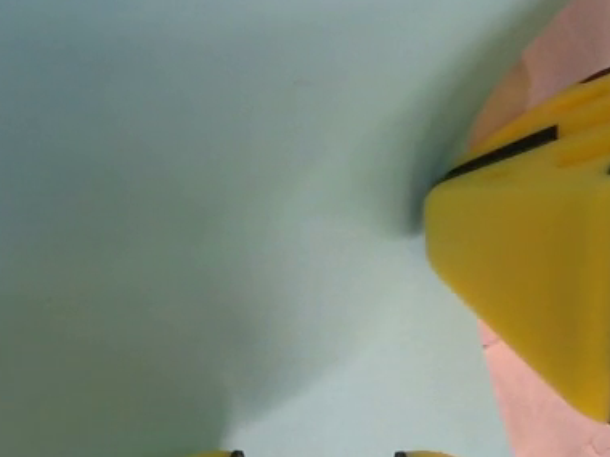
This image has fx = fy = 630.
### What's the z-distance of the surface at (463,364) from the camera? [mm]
138 millimetres

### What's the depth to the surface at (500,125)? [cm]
12.1 centimetres

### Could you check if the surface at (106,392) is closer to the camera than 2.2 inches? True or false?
False

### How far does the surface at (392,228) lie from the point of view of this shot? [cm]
10.9 centimetres

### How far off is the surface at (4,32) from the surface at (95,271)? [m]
0.028 metres

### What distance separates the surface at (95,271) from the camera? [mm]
75 millimetres

